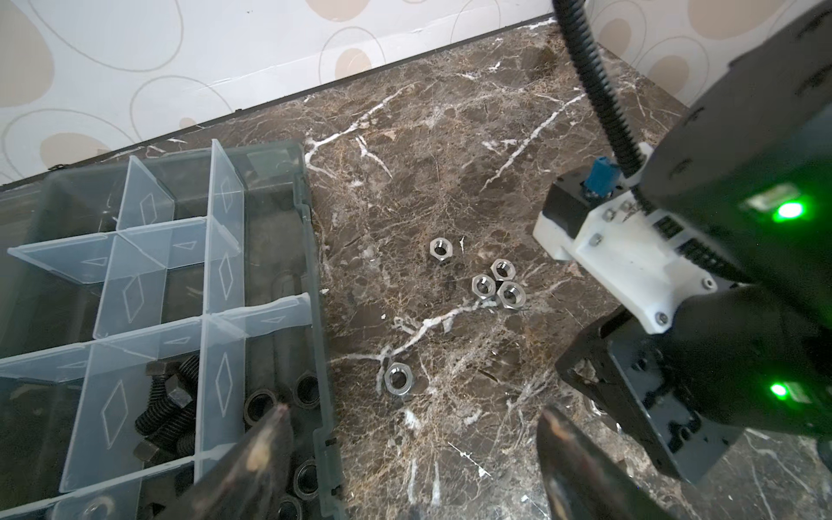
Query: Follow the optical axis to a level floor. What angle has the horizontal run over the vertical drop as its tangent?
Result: 28 deg
